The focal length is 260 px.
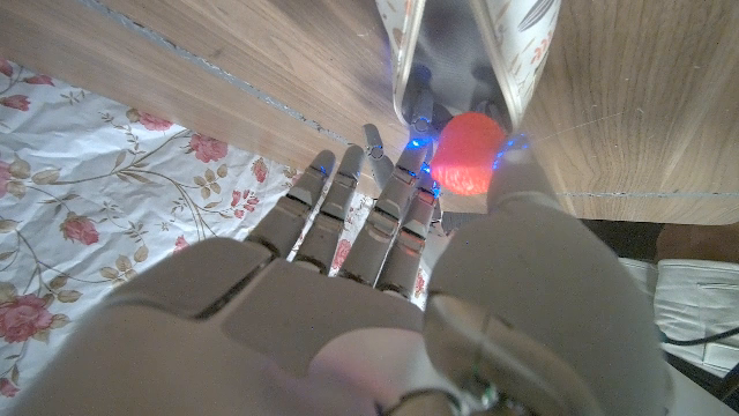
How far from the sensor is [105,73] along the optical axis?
30.8 centimetres

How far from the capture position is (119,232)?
0.398 metres

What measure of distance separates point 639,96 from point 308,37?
0.823ft

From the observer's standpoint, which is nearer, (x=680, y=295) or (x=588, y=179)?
(x=588, y=179)

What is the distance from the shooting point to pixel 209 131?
448 millimetres

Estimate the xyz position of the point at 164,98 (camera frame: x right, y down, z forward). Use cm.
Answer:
(-28.3, -14.8, 34.9)

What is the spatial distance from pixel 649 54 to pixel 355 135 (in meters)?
0.279

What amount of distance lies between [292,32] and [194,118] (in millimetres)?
305

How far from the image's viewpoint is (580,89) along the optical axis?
0.647 feet

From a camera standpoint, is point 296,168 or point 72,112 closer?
point 72,112

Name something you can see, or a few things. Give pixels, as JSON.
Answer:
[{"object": "red ball", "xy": [469, 155]}, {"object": "pen bag", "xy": [469, 46]}]

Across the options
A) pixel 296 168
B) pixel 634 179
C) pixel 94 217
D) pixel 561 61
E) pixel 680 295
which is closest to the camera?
pixel 561 61

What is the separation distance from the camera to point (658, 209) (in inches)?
17.22

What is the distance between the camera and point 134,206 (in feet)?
1.344

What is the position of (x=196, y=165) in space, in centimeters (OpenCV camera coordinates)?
(-31.9, -8.6, 46.7)

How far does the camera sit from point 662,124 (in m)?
0.220

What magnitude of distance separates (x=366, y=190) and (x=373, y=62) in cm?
50.4

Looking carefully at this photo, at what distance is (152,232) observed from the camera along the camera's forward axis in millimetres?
423
